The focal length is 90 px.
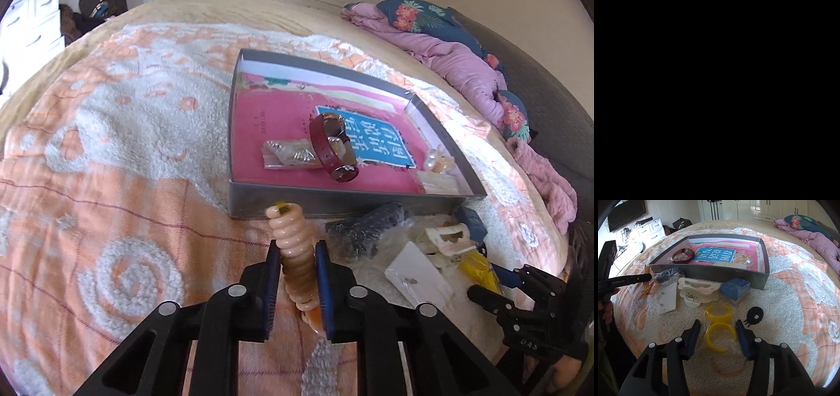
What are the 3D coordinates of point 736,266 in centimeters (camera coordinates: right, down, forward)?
(3.7, -6.5, 17.3)

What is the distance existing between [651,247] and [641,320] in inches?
25.30

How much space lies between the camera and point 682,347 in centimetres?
6.8

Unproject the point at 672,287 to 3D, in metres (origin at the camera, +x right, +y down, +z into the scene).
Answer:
(-0.088, -0.024, 0.162)

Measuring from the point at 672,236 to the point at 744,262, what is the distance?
650 millimetres

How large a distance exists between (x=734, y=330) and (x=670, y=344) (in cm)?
7.4

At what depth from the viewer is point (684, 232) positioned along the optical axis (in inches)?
23.96

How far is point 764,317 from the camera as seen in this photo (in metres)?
0.124

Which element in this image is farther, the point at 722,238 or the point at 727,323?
the point at 722,238

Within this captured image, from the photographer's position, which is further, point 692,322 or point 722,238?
point 722,238

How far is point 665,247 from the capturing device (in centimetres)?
38.9

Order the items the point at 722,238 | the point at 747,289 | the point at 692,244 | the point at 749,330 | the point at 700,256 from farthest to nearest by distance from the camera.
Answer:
the point at 692,244 > the point at 722,238 > the point at 700,256 > the point at 747,289 > the point at 749,330

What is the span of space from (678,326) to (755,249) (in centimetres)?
31.7

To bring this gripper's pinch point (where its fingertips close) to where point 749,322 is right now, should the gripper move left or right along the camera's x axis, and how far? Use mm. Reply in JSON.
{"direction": "right", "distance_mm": 43}

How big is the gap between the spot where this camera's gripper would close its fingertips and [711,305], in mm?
32

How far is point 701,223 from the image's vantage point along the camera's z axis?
90.6 cm

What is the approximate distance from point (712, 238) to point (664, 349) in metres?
0.379

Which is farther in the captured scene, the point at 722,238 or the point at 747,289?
the point at 722,238

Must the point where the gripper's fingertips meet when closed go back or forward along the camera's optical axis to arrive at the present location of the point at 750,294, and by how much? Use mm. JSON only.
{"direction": "forward", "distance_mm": 26}

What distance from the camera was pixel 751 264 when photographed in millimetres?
188

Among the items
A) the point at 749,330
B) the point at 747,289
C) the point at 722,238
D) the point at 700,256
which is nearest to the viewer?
the point at 749,330

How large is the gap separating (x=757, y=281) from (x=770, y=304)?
0.046 meters

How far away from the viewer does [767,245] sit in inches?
11.06

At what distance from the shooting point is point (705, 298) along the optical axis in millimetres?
137

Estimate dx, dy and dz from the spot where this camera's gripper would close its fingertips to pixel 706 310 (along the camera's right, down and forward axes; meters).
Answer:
(-0.018, -0.020, 0.002)

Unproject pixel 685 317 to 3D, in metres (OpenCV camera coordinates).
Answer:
(-0.049, 0.027, 0.133)

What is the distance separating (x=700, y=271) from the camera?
17.2cm
